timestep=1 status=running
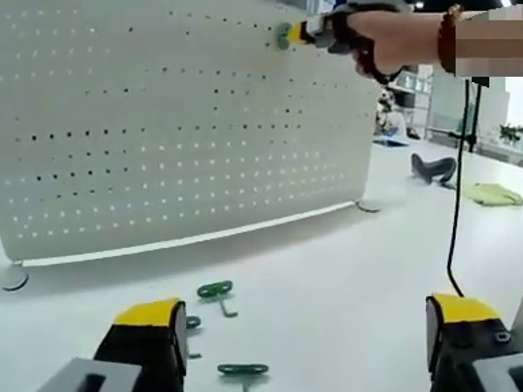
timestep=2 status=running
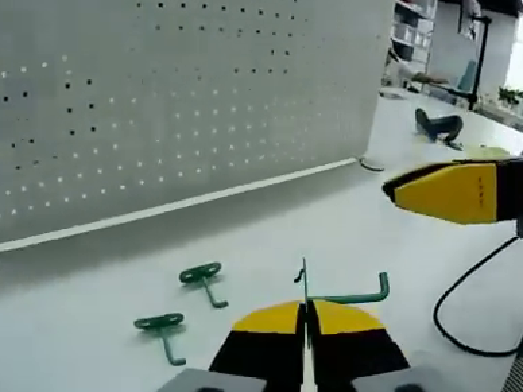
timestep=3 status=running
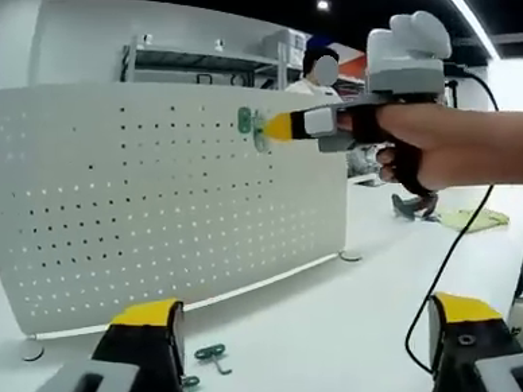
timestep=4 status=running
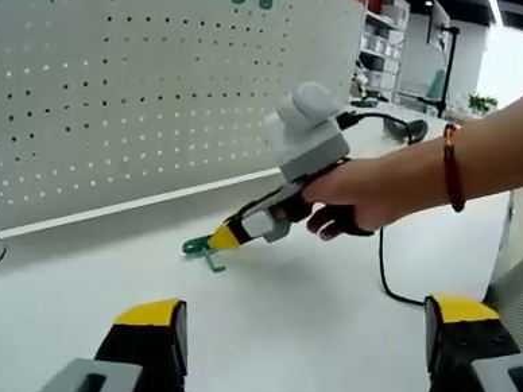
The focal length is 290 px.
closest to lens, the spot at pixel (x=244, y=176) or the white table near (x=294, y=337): The white table near (x=294, y=337).
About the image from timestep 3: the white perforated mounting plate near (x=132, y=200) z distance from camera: 393 mm.
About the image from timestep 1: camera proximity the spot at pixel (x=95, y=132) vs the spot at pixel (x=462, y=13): The spot at pixel (x=462, y=13).
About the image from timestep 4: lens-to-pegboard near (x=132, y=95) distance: 323 mm.
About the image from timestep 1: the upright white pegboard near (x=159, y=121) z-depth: 355 mm.
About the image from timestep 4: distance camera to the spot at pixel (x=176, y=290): 272 mm.
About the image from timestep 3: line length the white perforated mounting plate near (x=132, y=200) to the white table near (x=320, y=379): 348 mm.
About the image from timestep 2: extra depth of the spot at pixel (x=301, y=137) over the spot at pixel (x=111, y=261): 165 mm.
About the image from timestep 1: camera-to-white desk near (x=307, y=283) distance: 363 mm.
